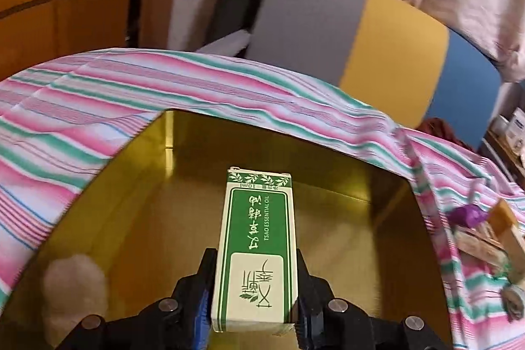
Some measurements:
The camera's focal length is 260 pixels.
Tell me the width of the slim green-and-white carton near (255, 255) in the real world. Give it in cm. 2.9
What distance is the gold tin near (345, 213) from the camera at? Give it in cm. 25.6
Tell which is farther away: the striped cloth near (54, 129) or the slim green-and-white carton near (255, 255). striped cloth
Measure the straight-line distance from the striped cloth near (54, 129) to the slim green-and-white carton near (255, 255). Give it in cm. 32.3
